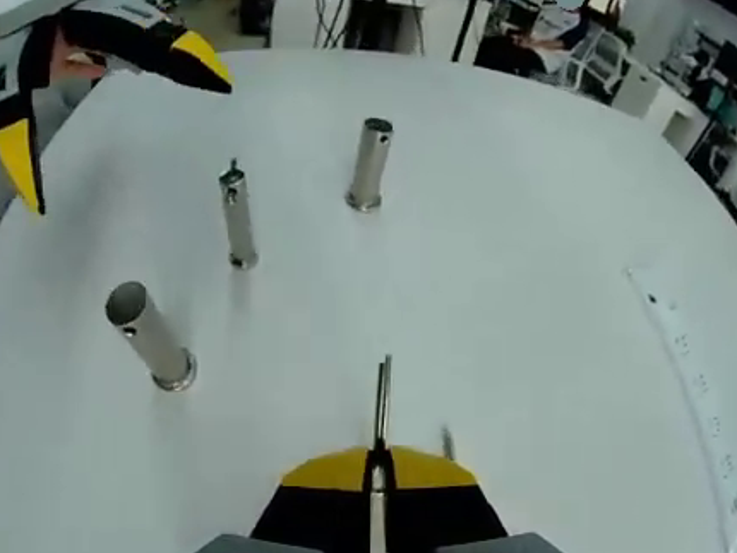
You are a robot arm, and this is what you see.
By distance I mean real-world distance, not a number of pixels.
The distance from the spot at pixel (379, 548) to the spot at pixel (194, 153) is 31.0 centimetres.
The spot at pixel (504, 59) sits 187.6 centimetres from the camera.
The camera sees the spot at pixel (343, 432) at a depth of 16.3 centimetres.
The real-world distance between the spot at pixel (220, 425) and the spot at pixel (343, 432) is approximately 6.0 centimetres.
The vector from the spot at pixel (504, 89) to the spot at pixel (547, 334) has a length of 43.6 centimetres.
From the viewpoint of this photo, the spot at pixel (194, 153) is 27.3 centimetres away.
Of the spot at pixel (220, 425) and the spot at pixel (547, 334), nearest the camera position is the spot at pixel (220, 425).
